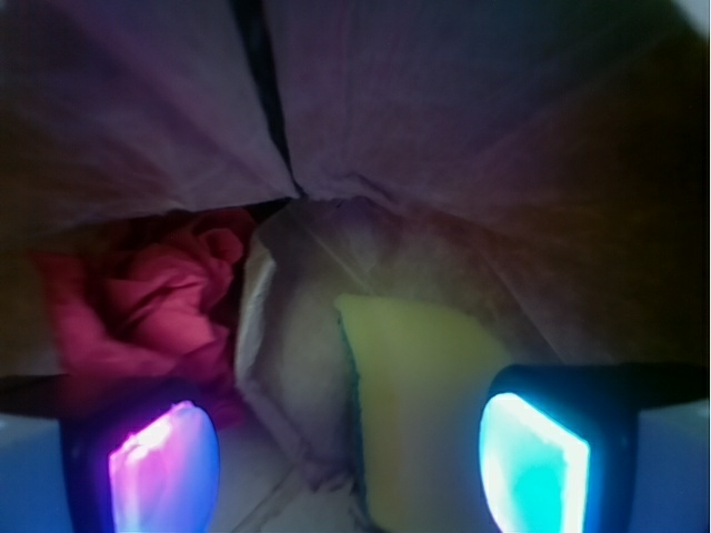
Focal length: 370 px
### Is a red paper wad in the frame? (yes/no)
yes

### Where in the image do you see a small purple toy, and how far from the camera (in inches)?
I don't see any small purple toy in this image.

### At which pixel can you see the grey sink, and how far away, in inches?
I can't find the grey sink in this picture.

